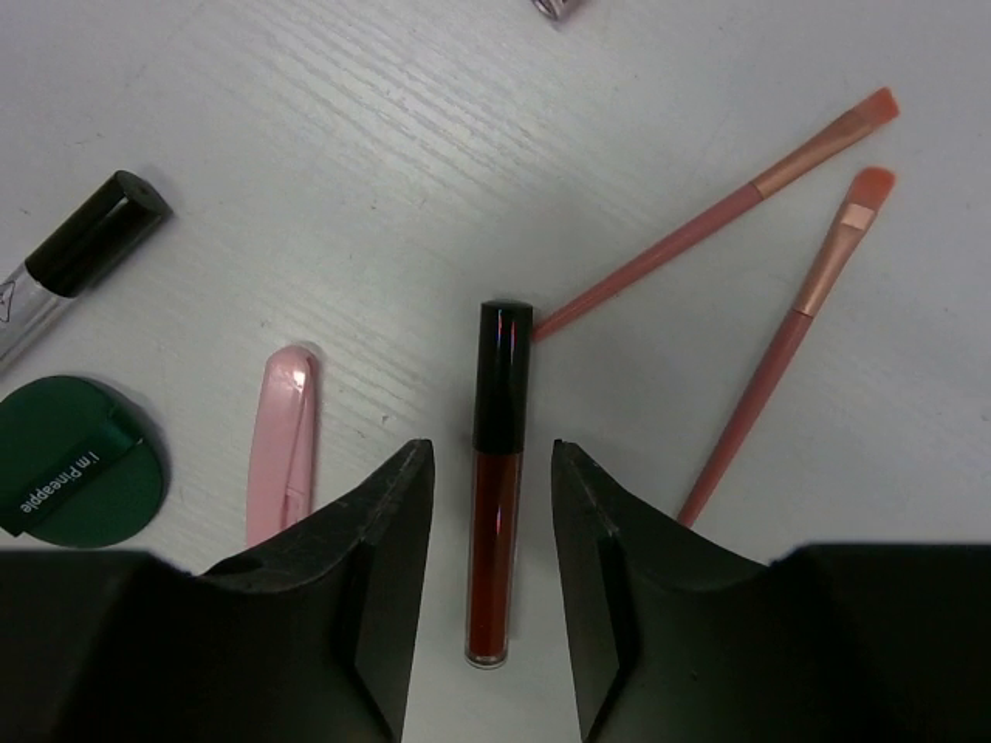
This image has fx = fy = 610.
If we keep only the pixel columns to the left of the dark-red lip gloss tube's center, is the black cap near 78,256's center kept?
Yes.
If the dark-green disc tows the dark-red lip gloss tube behind it, which way is the pair heading in the image, left or right?
Left.
If someone accidentally deleted half the image and the black cap near 78,256 survived, which half went, right or left?
Right.
Which vertical edge of the frame is the closest one to the dark-green disc, right or left?
Left.
